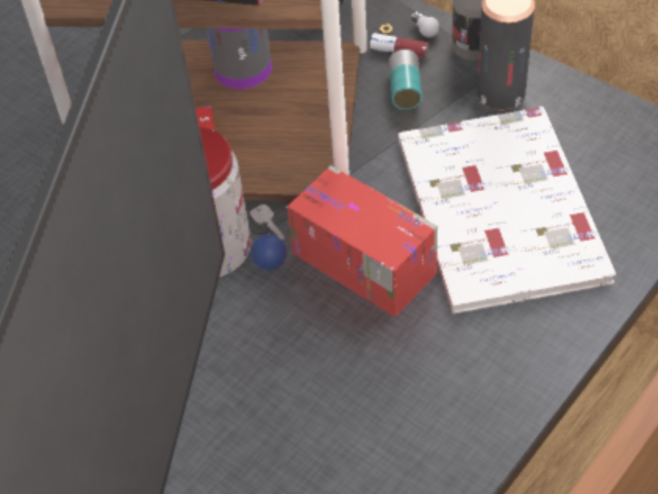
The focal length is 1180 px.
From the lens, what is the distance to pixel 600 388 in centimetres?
205.7

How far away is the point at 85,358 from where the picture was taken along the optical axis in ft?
2.26

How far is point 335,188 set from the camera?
1.15 m

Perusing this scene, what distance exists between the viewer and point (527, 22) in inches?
47.62

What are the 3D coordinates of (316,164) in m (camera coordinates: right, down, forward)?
(-0.013, -0.087, 1.254)

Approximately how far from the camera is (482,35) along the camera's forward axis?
4.063 ft

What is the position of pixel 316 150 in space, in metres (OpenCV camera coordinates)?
(-0.014, -0.103, 1.266)

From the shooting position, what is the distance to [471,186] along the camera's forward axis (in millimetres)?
1220

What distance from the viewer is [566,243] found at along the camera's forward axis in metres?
1.17

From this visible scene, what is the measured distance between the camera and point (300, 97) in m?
1.32

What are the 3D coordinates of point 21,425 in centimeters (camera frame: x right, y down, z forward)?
(-15.8, 9.2, 59.8)

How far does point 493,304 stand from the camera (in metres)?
1.14
